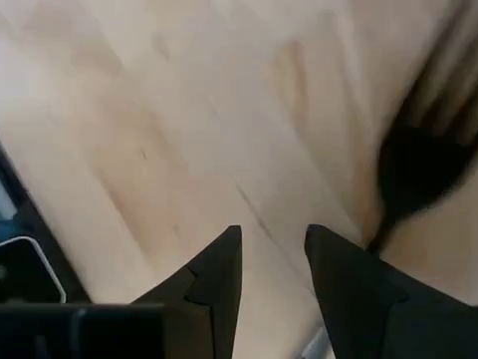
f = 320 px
<question>From where this photo was taken, how far away is the dark fork in inches? Just the number.</question>
<answer>3.5</answer>
<question>What's the left-right separation from the fingertips to the dark fork in inches?</question>
<answer>1.5 to the right</answer>
<question>Before grasping, in my camera's picture, do I need to go up or down to point straight at the dark fork?</question>
<answer>up</answer>
